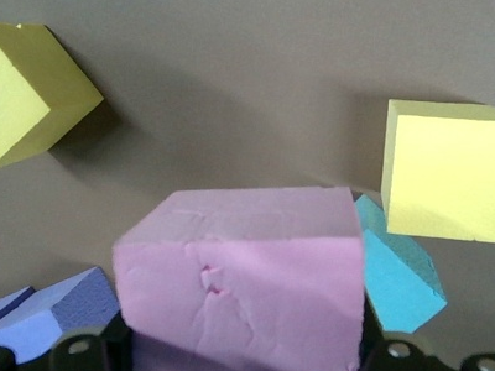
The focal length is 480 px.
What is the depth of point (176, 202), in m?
0.147
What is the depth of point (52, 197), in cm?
33.6
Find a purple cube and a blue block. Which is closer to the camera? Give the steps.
Purple cube: pixel (21, 323), depth ~ 28.9 cm
Blue block: pixel (396, 272), depth ~ 24.7 cm
Depths: 24.7 < 28.9
Closer to the camera: blue block
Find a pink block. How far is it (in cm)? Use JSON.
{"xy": [243, 306], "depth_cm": 11.5}
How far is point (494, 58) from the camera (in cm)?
27.5
